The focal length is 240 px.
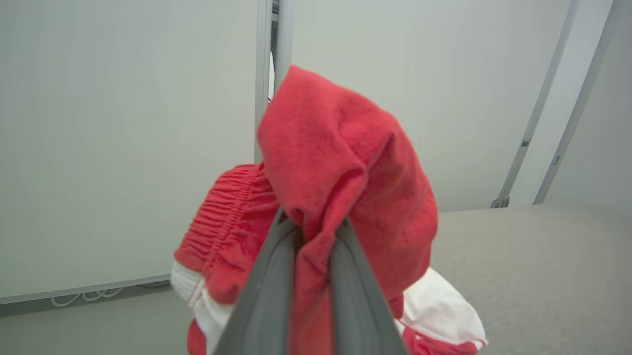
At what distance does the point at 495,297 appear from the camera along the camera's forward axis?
0.31 meters

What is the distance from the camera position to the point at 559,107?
0.91m

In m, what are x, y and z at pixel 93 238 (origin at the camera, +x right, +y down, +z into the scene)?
(-0.518, 0.149, 0.549)

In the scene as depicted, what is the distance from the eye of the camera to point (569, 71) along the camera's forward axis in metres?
0.86

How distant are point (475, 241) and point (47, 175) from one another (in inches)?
33.67

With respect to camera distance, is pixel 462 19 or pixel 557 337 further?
pixel 462 19

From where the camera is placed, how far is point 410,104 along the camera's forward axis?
2.394ft

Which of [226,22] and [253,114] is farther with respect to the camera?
[253,114]

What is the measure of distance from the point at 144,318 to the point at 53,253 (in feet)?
0.87

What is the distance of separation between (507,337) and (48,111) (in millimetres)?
804

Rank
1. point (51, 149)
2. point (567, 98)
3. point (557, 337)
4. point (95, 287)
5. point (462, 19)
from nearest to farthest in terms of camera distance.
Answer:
point (557, 337), point (51, 149), point (95, 287), point (462, 19), point (567, 98)

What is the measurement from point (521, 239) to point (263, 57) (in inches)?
25.87

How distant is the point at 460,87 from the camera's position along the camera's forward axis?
77.3cm

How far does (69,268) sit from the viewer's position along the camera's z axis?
55.2 centimetres

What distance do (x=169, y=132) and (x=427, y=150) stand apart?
2.530ft

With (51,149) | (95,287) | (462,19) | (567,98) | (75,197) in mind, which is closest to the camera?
(51,149)

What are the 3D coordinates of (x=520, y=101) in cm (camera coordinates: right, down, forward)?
(79.4, -28.4, 90.0)

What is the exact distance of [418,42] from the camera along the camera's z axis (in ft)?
2.16

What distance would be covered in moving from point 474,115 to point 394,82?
1.245 feet

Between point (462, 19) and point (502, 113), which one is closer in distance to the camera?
point (462, 19)

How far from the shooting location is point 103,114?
471 millimetres

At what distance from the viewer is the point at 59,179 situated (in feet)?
1.58

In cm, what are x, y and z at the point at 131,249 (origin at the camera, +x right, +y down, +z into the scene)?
(-45.7, 18.7, 59.2)
